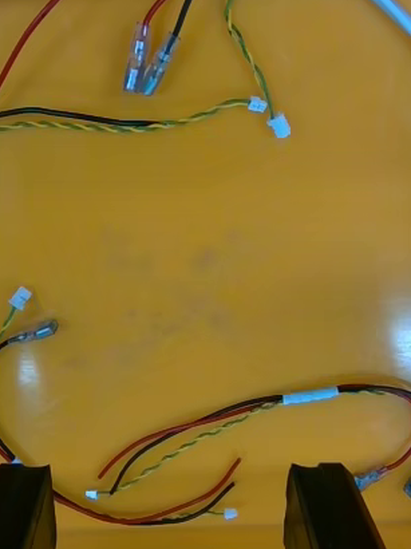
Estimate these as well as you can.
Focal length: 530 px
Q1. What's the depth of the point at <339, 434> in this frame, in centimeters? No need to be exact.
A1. 26

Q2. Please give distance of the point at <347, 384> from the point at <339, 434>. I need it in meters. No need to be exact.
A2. 0.03

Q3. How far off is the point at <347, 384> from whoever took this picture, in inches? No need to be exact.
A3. 10

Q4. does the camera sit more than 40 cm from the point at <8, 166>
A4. no

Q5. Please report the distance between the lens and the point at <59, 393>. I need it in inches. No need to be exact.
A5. 9

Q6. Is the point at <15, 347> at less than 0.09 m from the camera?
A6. no

